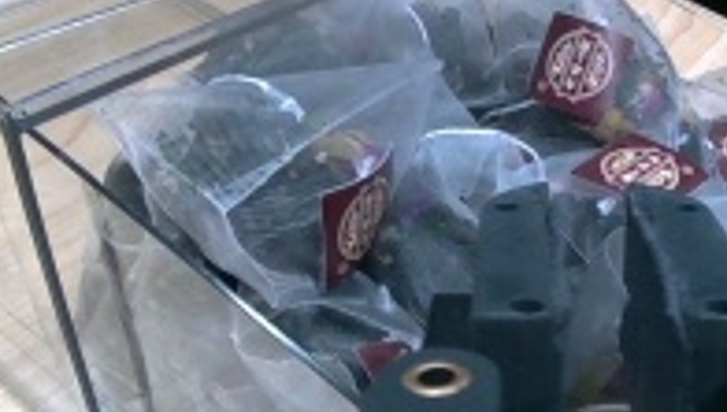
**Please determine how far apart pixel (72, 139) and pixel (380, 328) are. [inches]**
About 2.2 in.

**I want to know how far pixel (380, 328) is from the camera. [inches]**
About 5.2 in.

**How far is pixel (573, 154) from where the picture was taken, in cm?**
About 15.7 cm.

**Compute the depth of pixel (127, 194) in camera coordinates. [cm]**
About 14.2 cm.

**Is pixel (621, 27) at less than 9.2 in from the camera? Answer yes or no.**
Yes.

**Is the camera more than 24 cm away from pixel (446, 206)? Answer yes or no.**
No.

